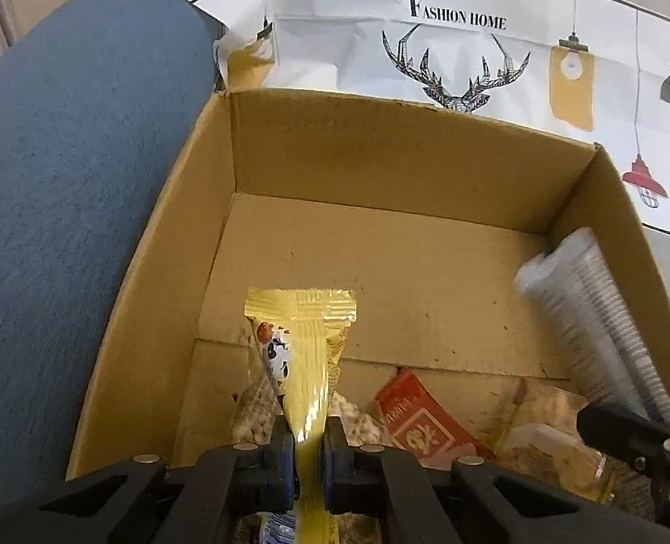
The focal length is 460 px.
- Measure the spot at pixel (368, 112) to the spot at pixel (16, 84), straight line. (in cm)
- 24.6 cm or so.
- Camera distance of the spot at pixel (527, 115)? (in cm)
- The depth is 48.7 cm.
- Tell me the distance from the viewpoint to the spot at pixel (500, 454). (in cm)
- It's about 23.2 cm away.
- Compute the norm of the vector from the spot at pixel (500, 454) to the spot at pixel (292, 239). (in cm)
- roughly 20.8 cm
